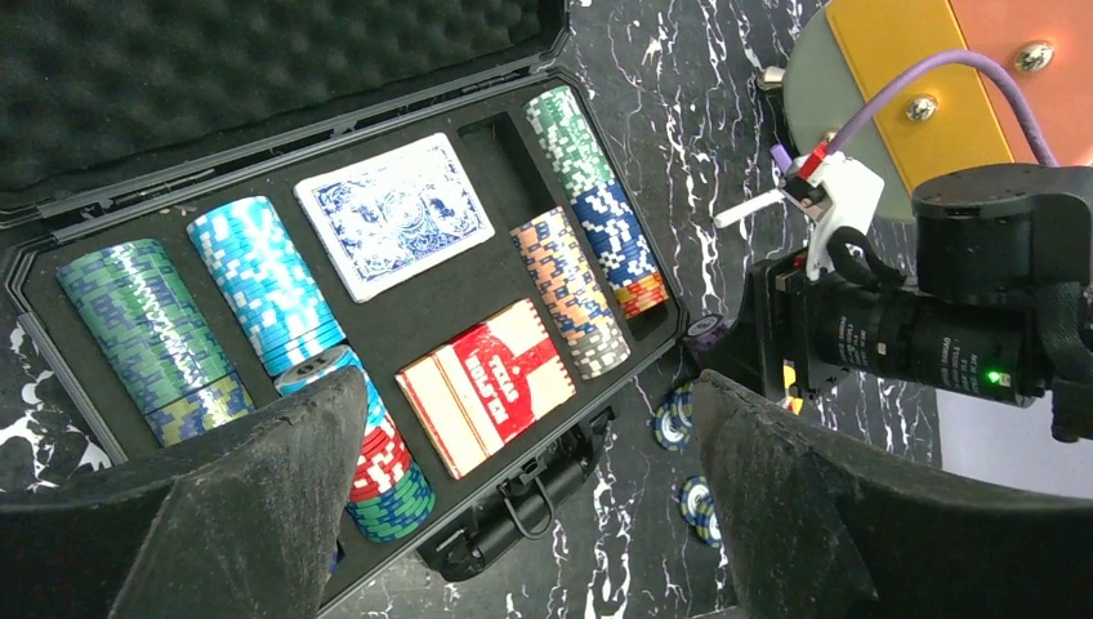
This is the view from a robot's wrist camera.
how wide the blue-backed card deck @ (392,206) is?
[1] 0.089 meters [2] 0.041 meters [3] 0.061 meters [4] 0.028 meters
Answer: 1
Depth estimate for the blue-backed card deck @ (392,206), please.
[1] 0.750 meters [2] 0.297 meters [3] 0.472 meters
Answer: 2
